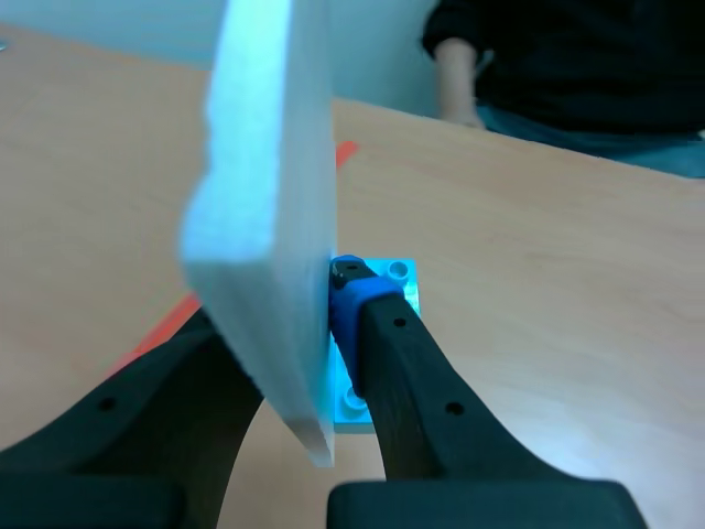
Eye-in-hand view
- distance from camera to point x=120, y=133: 0.51 metres
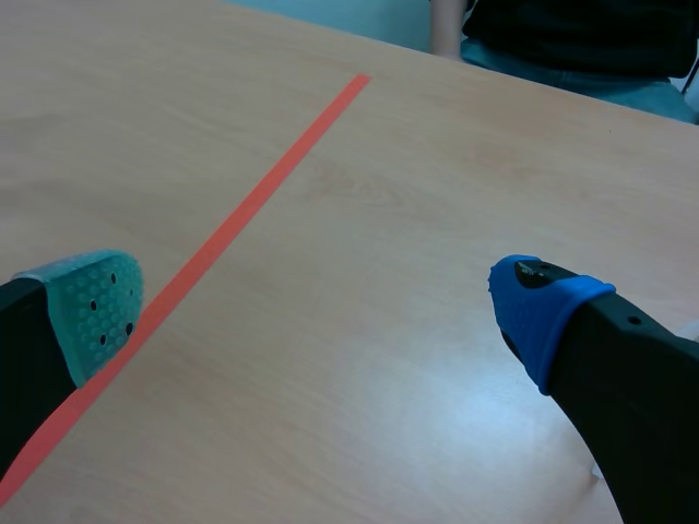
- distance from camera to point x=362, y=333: 0.33 metres
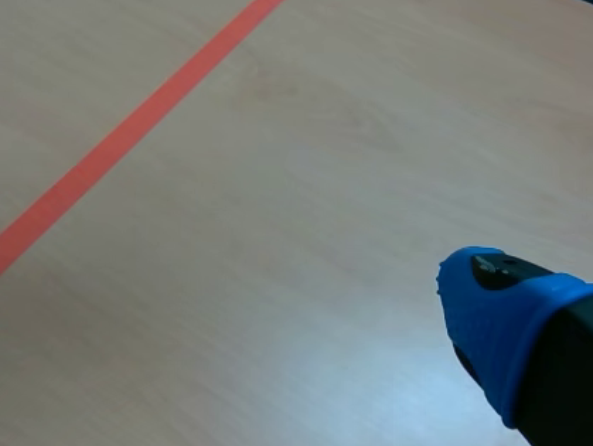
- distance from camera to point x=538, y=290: 0.09 metres
